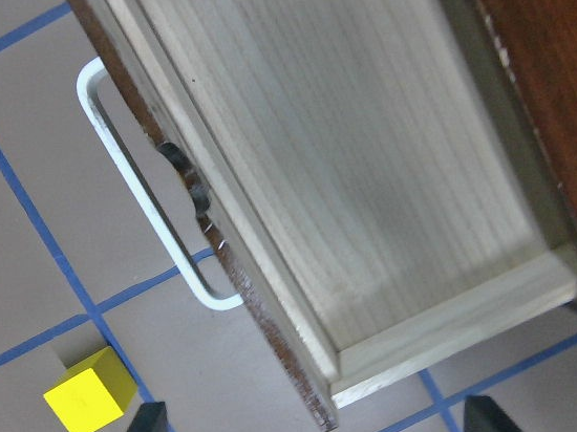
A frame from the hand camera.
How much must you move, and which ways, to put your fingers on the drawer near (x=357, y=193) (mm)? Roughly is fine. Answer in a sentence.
It needs 40 mm to the right, 68 mm up and 156 mm forward.
